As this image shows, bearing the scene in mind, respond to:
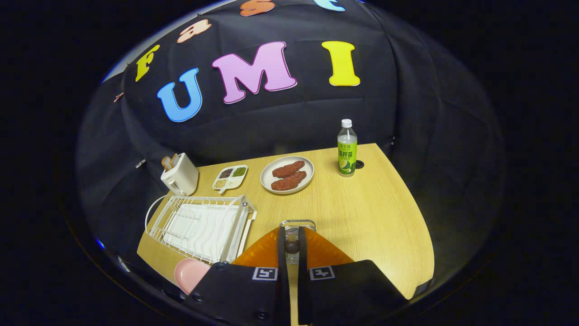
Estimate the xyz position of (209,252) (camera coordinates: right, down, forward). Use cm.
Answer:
(-24.7, 28.2, 31.3)

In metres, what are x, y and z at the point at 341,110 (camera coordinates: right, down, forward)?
(0.235, -0.326, 0.646)

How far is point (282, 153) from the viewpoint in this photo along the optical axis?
793 millimetres

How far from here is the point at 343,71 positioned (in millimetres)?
510

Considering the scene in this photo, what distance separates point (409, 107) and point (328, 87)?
1.504ft

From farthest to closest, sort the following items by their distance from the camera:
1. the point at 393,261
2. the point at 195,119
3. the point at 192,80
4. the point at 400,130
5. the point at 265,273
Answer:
the point at 400,130
the point at 195,119
the point at 192,80
the point at 393,261
the point at 265,273

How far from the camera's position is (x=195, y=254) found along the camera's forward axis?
1.003 feet

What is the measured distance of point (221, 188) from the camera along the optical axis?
55.2 cm

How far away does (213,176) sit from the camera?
0.667 m

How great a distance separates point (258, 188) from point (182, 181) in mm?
359

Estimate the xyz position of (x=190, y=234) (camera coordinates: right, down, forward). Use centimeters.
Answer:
(-35.7, 26.2, 37.3)

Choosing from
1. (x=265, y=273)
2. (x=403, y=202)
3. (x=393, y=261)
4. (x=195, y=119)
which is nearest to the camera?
(x=265, y=273)

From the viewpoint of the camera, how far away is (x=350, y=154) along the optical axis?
433 millimetres

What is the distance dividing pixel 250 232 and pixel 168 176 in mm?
454

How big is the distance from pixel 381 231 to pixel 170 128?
3.705 feet

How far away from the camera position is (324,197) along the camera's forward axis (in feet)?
1.459

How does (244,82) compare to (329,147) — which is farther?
(329,147)

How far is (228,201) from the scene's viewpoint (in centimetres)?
48.2

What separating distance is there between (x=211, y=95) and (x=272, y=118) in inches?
13.69

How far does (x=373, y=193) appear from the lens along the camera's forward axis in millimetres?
404

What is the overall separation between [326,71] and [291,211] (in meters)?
0.670

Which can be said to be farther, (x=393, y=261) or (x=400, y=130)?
(x=400, y=130)

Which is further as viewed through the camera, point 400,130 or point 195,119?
point 400,130
